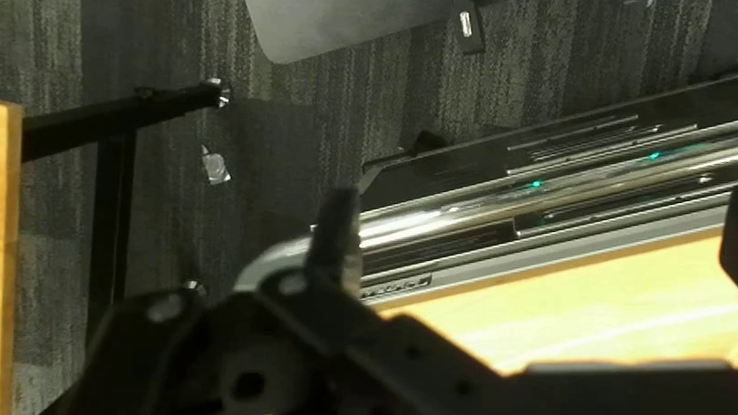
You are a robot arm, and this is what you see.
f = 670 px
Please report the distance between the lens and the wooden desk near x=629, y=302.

0.47m

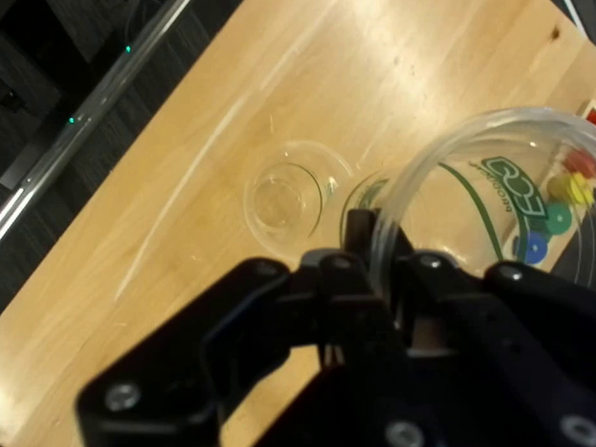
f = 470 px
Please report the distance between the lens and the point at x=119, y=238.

0.45m

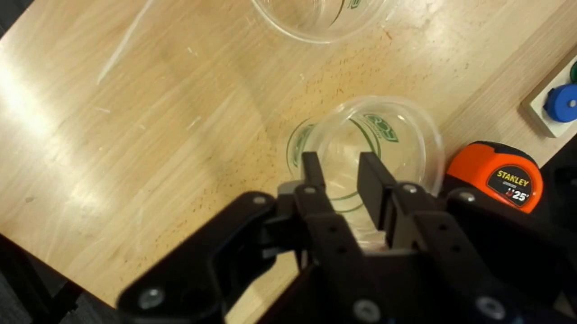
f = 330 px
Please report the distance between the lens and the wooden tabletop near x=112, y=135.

0.30m

